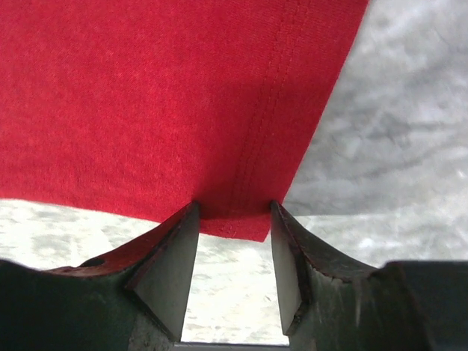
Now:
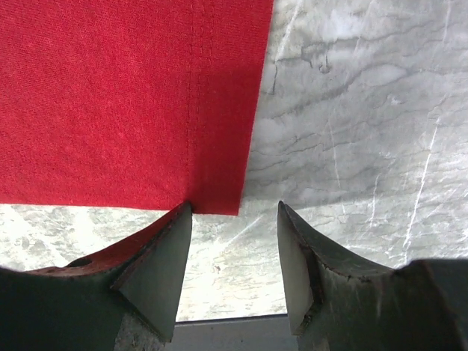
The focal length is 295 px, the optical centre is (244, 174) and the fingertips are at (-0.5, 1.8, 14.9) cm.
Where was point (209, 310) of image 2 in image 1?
[250, 336]
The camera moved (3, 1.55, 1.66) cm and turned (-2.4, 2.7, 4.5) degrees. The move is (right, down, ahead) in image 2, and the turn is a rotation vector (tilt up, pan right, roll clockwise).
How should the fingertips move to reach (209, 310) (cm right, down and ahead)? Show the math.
Same point in image 1: (250, 336)
Lens distortion: small
Without the rotation = (250, 336) rotated by (2.4, -2.7, -4.5) degrees = (248, 320)
Parallax in x = 248 - 209 = 39 px
Pixels from centre = 248 - 244 = 4 px
Depth = (focal length * move right - pixels from centre * move ahead) / parallax = (295 * 3 - 4 * 1.66) / 39 = (885 - 6.64) / 39 = 878.36 / 39 = 22.5 cm
Right of the camera = (x - centre x) * depth / focal length = (209 - 244) * 22.5 / 295 = -2.7 cm
Down from the camera = (y - centre y) * depth / focal length = (310 - 174) * 22.5 / 295 = 10.4 cm
From the fingertips = (right, down, depth) - fingertips = (-2.7, 10.4, 22.5) - (-0.5, 1.8, 14.9) = (-2.2, 8.6, 7.6) cm
Would closing now pinch that exact spot? no
